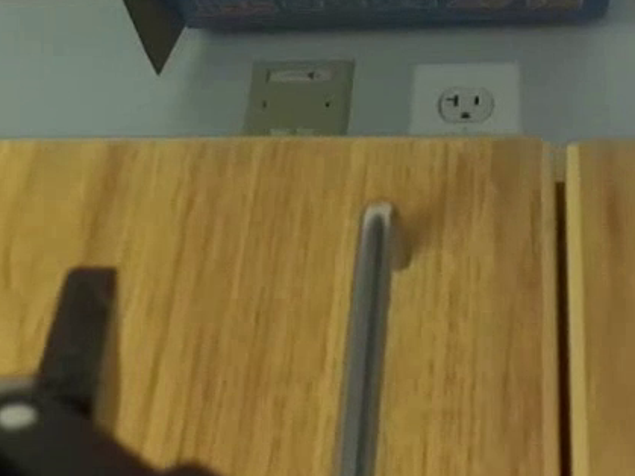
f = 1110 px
In this image, the depth of point 99,0 is roughly 848 millimeters.
From the lens, point 391,300 is about 275 millimeters away.
The range from the camera to point 550,126 is 736 millimeters.
The camera sees point 143,294 at a depth of 285 millimeters.
From the lens, point 267,440 is about 261 millimeters away.
From the look of it, point 6,159 is 311 millimeters from the camera.
From point 267,440 to point 550,126 it is 516 millimeters.
The distance of point 391,300 from point 143,294 is about 63 millimeters.
